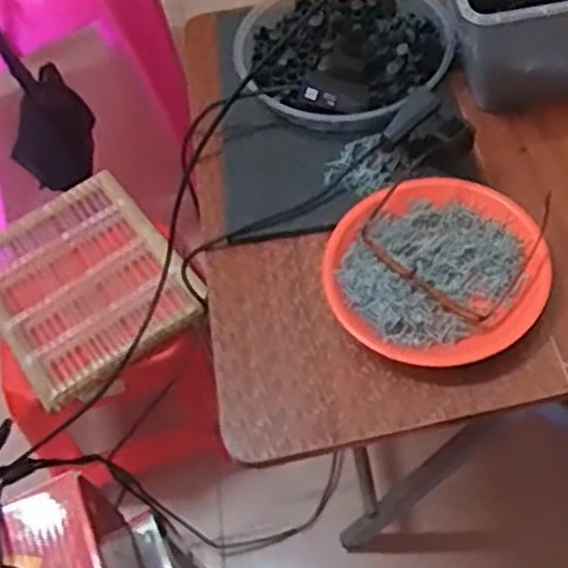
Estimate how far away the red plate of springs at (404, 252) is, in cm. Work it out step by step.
Opposite edges: (321, 274), (552, 274)
True size ≈ 20.5 cm
Apparent size = 552 - 321 = 231 px
Focal length ≈ 800 px
Distance from the camera = focal length · true size / apparent size = 800 · 20.5 / 231 = 71.0 cm
